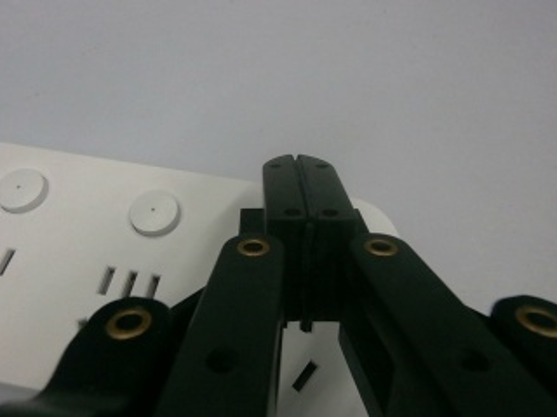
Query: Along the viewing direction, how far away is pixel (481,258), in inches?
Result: about 5.7 in
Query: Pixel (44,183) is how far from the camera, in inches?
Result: about 4.5 in
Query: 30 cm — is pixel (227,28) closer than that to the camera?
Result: yes
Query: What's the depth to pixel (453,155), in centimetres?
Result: about 17.0 cm
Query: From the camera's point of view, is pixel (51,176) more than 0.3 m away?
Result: no
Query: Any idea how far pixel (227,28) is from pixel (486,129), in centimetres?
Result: about 14.2 cm
